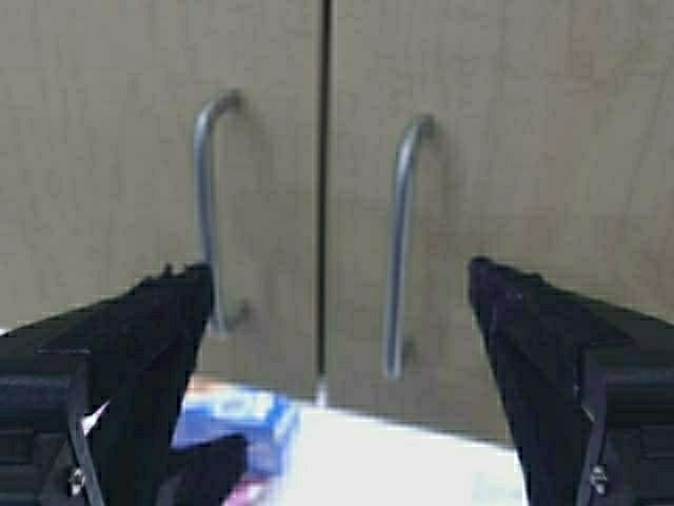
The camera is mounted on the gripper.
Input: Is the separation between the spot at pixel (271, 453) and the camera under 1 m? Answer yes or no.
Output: Yes
